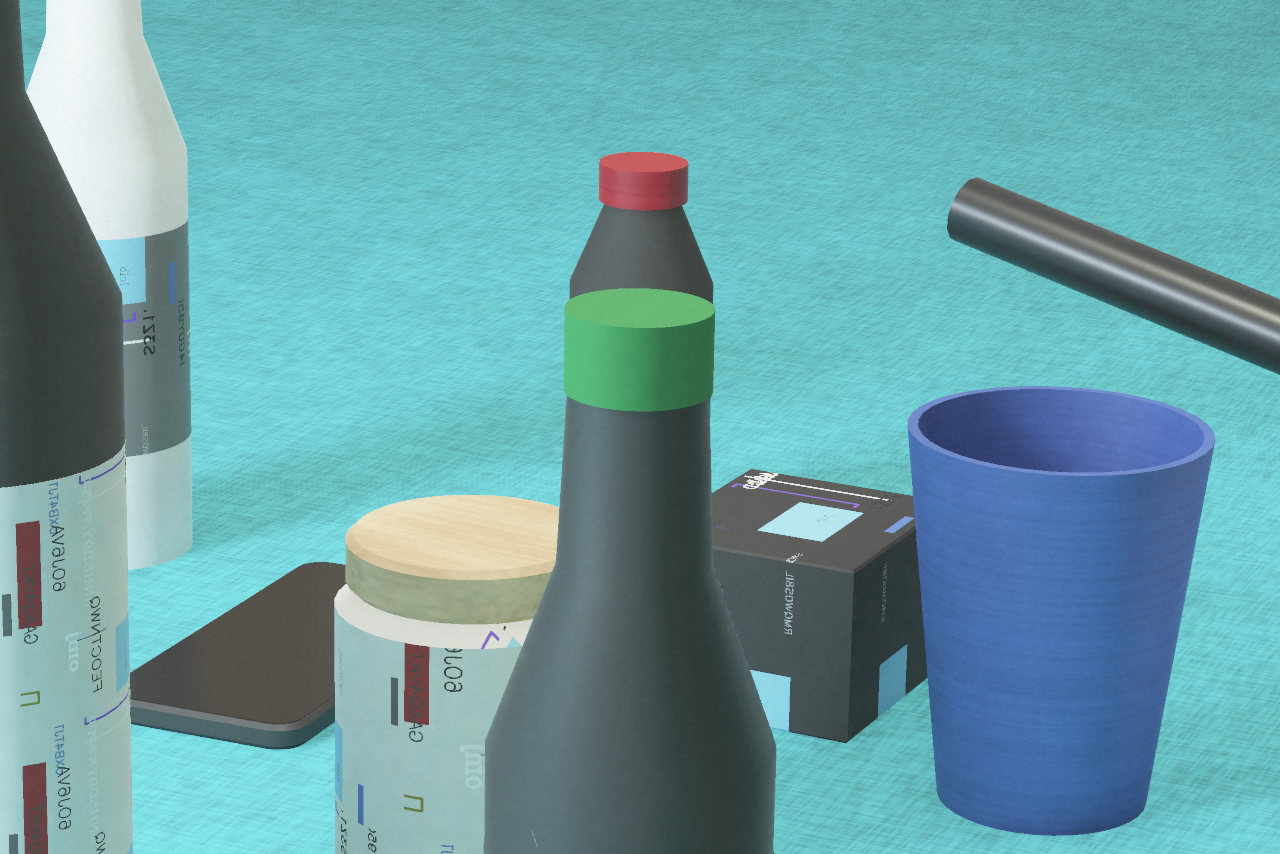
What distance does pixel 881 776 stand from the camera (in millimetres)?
1163

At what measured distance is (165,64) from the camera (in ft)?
6.952

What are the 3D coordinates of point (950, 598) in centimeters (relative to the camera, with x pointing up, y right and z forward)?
(-4.8, 8.8, 111.0)

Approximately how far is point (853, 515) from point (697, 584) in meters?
0.436

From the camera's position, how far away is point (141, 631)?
4.164ft

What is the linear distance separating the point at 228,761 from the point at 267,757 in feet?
0.039

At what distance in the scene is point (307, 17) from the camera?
225.2cm

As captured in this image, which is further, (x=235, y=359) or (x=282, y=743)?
(x=235, y=359)

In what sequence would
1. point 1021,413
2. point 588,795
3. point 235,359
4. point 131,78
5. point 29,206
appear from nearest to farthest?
point 588,795 → point 29,206 → point 1021,413 → point 131,78 → point 235,359

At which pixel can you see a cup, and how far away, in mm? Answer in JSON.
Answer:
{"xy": [1052, 595], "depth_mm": 1092}

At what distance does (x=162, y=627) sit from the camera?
1.273 meters

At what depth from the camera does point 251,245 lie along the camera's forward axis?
1749 millimetres

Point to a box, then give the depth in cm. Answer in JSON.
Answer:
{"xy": [821, 598], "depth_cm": 117.8}

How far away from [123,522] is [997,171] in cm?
101.2

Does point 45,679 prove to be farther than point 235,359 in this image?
No

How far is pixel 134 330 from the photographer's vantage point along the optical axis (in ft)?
4.277

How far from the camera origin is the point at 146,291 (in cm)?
130.2

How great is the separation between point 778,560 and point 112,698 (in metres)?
0.277

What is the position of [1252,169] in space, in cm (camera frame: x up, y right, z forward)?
(12.6, 30.1, 193.2)
